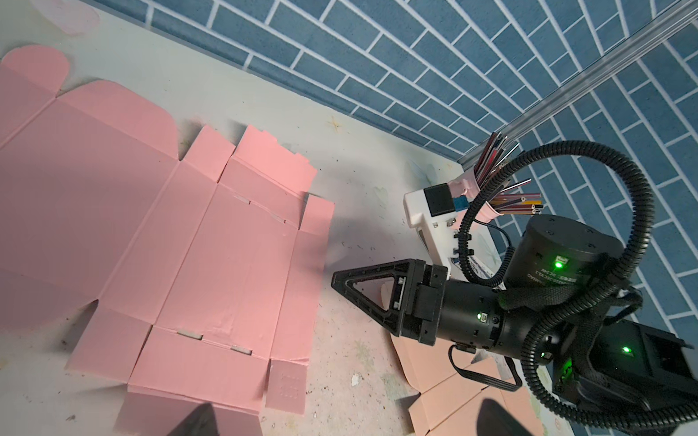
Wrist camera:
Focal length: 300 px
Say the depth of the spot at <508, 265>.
The spot at <508, 265> sits about 26.1 centimeters away.
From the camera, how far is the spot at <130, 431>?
Close to 19.4 centimeters.
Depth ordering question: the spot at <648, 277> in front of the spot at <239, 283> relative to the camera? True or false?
False
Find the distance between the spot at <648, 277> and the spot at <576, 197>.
My estimate is 19.7 centimeters.
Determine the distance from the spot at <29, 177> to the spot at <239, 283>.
It comes to 17.5 centimeters.
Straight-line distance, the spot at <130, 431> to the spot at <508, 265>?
~31.3 centimeters
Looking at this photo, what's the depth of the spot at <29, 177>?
Depth: 22.7 centimeters.
